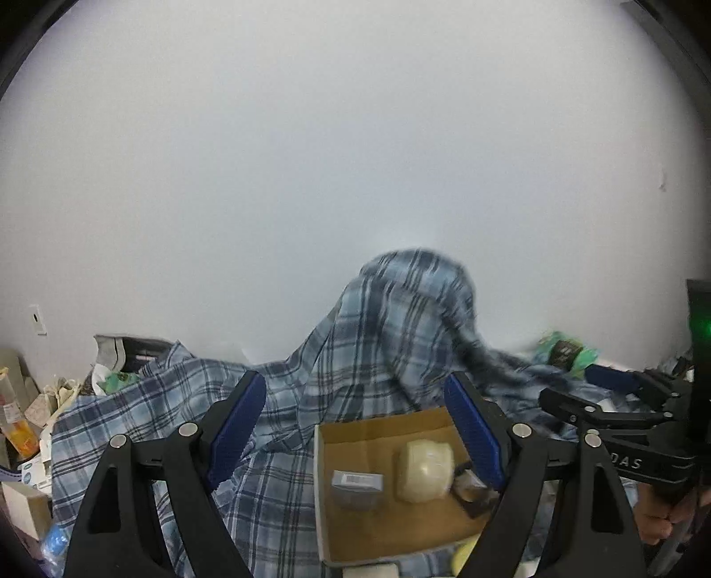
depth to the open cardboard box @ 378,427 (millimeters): 328
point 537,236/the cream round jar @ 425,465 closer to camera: cream round jar @ 425,465
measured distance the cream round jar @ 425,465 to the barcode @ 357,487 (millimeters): 69
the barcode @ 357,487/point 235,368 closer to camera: barcode @ 357,487
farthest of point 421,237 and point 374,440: point 421,237
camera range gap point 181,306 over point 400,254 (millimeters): 58
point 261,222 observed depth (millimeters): 387
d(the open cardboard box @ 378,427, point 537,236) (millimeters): 460
